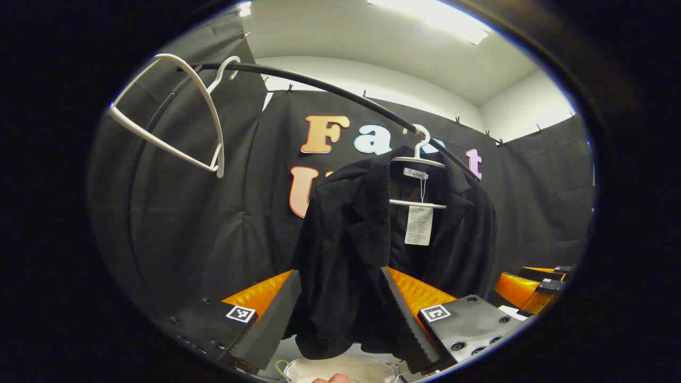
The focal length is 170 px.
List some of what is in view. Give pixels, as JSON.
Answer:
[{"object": "empty white hanger", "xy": [175, 117]}, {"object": "pale hamper", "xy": [340, 369]}]

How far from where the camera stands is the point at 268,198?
3.175 feet

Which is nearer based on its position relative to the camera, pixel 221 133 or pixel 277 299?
pixel 277 299

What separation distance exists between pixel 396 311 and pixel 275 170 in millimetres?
1057

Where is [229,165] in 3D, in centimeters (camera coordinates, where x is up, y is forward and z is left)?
(17.8, 77.4, 59.5)

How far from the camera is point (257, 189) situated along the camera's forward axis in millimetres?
933

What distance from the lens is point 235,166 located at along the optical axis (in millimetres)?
823

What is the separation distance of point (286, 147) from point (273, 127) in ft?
0.683

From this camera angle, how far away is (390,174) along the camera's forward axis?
1.092 feet

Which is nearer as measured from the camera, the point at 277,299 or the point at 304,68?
the point at 277,299

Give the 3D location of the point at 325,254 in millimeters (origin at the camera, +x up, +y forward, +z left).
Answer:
(-114, 265, 23)

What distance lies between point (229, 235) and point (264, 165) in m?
0.518

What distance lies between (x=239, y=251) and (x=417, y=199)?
3.025 feet

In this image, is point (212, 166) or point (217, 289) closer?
point (212, 166)

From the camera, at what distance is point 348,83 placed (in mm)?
1370

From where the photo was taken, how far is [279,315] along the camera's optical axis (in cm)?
7.7

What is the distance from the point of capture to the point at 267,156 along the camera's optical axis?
3.235 ft

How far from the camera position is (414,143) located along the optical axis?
1.002m
